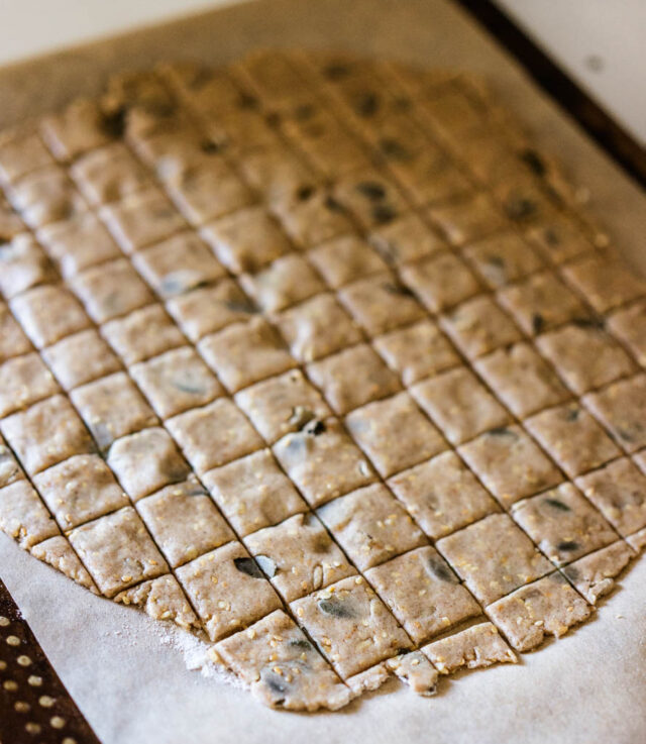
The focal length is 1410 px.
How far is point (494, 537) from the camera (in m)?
0.45
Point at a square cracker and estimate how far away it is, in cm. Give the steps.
Pixel: (283, 665)
Edge pixels: (232, 635), (344, 704)
Span in pixels = √((344 − 232)² + (704 − 635)²) = 132 px
Actual span ≈ 3.9 cm
Distance = focal length × actual span ÷ span in pixels = 1410 × 3.9 ÷ 132 = 41.7 cm
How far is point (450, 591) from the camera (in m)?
0.44
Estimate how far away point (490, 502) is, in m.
0.46
